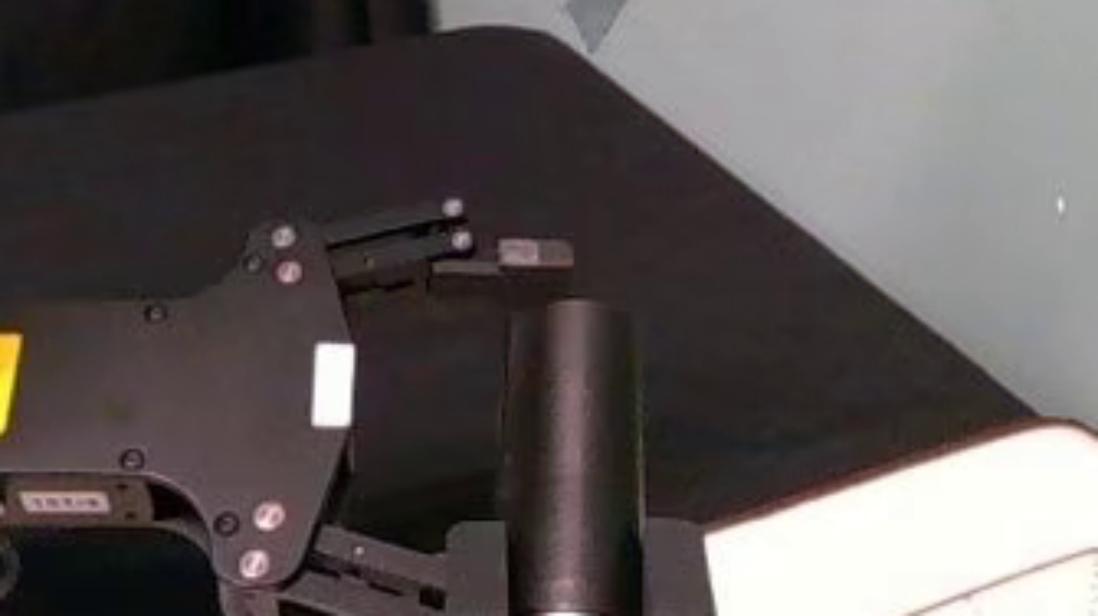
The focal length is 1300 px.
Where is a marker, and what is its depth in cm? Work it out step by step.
Pixel: (571, 486)
Edges: (509, 561), (640, 561)
Size in the image = 640 - 509 = 131 px
Actual size ≈ 1.6 cm
Distance = focal length × actual size / size in the image = 1300 × 1.6 / 131 = 15.9 cm
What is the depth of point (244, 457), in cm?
26.7
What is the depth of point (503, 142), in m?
0.647
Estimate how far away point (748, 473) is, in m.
0.434
